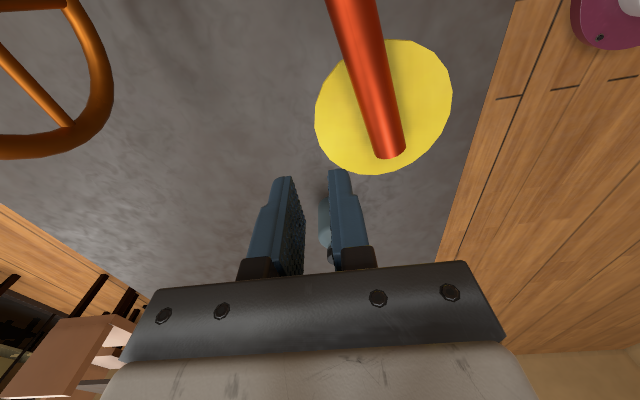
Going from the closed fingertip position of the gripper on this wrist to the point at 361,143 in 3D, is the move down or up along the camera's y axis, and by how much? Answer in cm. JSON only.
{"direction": "up", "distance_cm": 4.4}

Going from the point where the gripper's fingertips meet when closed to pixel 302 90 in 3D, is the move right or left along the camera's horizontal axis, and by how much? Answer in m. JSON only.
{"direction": "left", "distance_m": 0.025}

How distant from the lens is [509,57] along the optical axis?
96.5 cm

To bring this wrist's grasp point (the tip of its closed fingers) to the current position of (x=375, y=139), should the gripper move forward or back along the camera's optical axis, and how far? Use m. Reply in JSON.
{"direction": "forward", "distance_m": 0.028}

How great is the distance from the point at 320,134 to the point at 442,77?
0.295ft

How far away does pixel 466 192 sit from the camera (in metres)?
1.477

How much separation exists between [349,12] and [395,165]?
117mm

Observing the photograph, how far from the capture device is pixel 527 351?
4014 millimetres

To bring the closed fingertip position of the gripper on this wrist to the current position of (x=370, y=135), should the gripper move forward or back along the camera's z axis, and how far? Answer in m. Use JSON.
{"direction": "forward", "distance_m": 0.029}

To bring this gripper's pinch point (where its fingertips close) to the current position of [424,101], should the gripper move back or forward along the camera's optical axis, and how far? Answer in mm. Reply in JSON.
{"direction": "forward", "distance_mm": 28}

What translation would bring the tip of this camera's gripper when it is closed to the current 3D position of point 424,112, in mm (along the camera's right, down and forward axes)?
(79, -63, 34)

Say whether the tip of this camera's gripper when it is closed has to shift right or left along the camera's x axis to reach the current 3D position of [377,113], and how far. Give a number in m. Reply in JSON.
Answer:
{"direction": "right", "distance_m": 0.039}

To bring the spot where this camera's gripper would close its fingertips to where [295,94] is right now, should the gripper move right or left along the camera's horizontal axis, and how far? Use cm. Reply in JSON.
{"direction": "left", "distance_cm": 3.6}

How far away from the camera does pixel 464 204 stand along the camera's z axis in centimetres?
155.1

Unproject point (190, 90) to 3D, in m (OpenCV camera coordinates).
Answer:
(-0.200, -0.169, 0.350)

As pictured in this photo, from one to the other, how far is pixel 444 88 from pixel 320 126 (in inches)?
3.48

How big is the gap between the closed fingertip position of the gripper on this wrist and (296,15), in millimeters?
286

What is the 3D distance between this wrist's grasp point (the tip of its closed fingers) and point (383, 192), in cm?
38.9

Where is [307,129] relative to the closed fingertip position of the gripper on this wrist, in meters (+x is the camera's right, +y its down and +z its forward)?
(-0.019, -0.122, 0.263)

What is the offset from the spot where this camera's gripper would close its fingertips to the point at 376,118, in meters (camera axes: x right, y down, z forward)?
(0.039, -0.052, 0.015)
